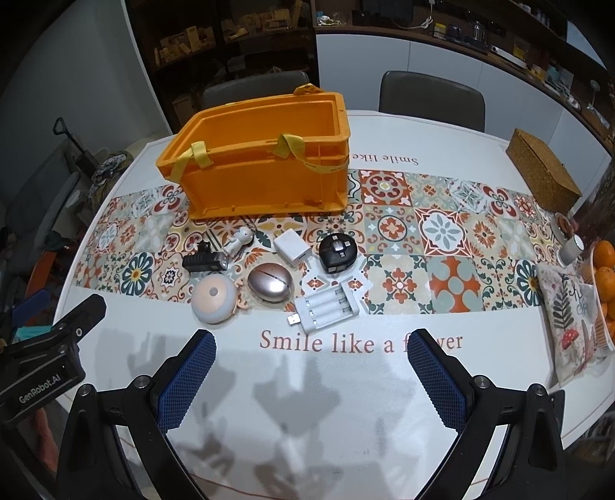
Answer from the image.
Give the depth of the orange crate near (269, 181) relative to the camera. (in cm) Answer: Estimated at 34 cm.
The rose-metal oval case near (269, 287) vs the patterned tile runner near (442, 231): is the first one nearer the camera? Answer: Yes
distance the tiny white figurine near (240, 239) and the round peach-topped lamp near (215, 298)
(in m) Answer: Around 0.10 m.
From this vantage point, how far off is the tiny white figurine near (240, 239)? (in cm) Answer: Looks like 35 cm.
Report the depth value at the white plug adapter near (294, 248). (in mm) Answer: Estimated at 334 mm.
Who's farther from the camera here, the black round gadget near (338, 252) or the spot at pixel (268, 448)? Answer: The black round gadget near (338, 252), by depth.
